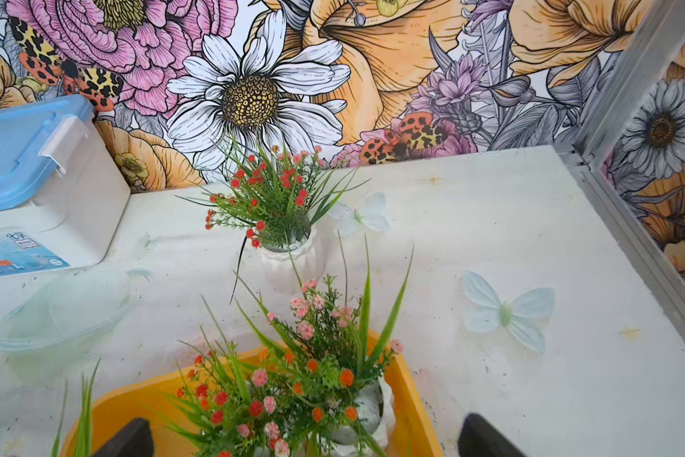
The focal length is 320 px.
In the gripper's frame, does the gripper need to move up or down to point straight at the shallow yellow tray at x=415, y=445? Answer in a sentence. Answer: For pointing at the shallow yellow tray at x=415, y=445, the required vertical shift in the tool frame is down.
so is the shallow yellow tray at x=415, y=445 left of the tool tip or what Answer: No
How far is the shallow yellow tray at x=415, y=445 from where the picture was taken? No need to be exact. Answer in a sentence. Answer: The shallow yellow tray at x=415, y=445 sits 283 mm from the camera.
